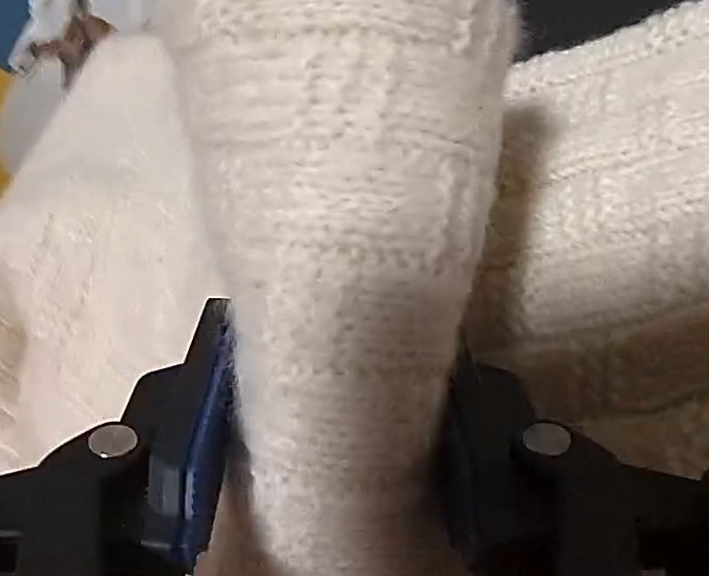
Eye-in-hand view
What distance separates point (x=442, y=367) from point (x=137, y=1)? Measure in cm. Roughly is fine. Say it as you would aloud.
Sixty-eight centimetres.
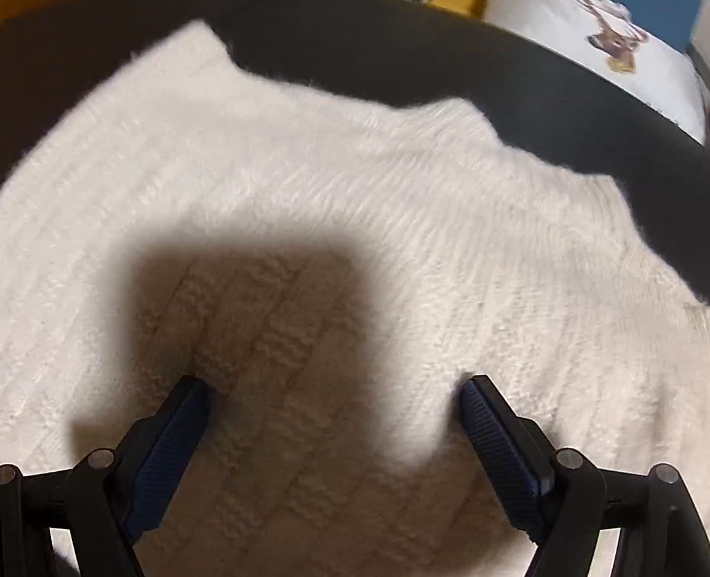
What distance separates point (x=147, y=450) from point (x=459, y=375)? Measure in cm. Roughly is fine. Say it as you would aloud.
Nine centimetres.
